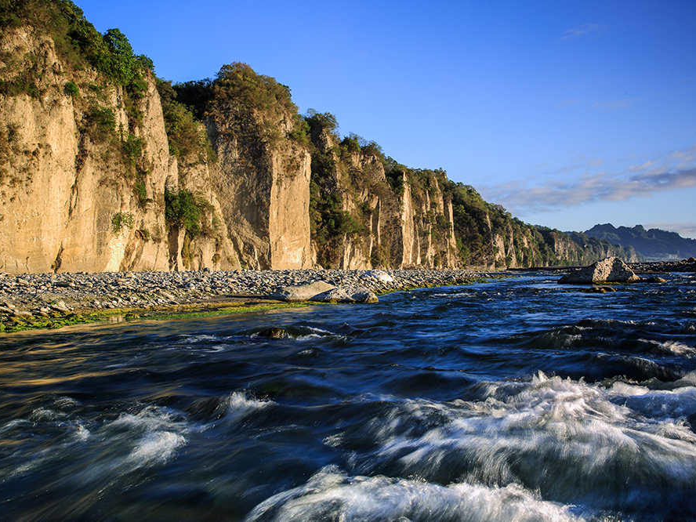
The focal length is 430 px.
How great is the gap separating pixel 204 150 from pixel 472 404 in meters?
29.8

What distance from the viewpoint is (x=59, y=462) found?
11.4 ft

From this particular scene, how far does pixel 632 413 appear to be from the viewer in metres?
4.14

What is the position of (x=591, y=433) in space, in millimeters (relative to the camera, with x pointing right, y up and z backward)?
(2111, -1499, -3676)

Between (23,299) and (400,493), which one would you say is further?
(23,299)

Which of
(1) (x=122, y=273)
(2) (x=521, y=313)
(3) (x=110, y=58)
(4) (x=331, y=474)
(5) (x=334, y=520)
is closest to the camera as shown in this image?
(5) (x=334, y=520)

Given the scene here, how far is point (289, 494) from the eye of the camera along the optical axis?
9.63 feet

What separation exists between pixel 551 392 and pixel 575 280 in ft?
83.2

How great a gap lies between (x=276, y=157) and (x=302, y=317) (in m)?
24.4

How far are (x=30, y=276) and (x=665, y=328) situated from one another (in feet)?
62.7

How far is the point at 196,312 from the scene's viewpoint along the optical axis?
12126 mm

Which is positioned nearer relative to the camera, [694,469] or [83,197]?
[694,469]

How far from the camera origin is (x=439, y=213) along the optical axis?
73.2 meters

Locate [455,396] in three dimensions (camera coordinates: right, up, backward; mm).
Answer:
(1243, -1559, -4895)

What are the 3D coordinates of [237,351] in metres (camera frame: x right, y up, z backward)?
(-1.90, -1.56, -7.35)

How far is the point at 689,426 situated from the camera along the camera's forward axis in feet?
12.5

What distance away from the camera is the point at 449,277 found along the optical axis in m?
36.7

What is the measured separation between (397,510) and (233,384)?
328cm

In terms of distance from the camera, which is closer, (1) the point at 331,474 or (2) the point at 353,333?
(1) the point at 331,474

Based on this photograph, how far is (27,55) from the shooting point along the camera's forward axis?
1845 cm

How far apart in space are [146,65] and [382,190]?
3286 centimetres

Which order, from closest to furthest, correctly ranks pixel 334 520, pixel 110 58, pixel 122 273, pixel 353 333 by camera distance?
1. pixel 334 520
2. pixel 353 333
3. pixel 122 273
4. pixel 110 58

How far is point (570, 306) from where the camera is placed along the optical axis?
13803mm
